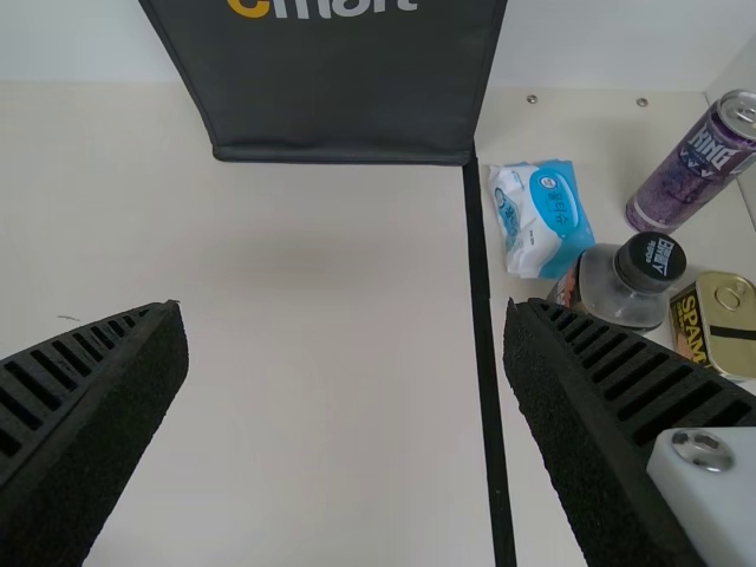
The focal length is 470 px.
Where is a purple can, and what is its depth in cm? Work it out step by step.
Pixel: (697, 165)
Edges: (677, 145), (725, 187)
Span in the image = √((725 - 677)² + (187 - 145)²) = 64 px
Actual span ≈ 5.6 cm
Depth = focal length · actual span / span in the image = 470 · 5.6 / 64 = 41.1 cm
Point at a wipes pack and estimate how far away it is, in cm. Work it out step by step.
Pixel: (543, 217)
Edges: (500, 228), (583, 209)
Span in the image = √((583 - 500)² + (228 - 209)²) = 85 px
Actual span ≈ 8.3 cm
Depth = focal length · actual span / span in the image = 470 · 8.3 / 85 = 45.9 cm
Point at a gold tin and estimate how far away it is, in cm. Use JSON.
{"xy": [715, 325], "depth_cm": 41.5}
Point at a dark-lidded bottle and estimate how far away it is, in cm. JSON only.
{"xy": [620, 285], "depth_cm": 33.4}
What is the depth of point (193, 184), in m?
0.521
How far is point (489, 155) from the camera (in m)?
0.550
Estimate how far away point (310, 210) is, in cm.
50.9
